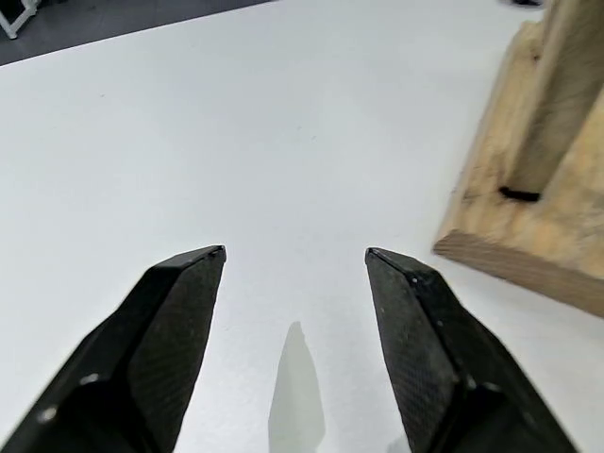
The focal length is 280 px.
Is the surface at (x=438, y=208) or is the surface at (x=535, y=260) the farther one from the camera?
The surface at (x=438, y=208)

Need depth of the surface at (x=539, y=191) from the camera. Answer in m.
0.147 metres

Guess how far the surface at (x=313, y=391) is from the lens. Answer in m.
0.130 metres

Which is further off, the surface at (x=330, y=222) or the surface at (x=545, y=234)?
The surface at (x=330, y=222)

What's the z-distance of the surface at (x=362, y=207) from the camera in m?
0.185 metres

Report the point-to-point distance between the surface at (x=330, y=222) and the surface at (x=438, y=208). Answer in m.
0.068 metres

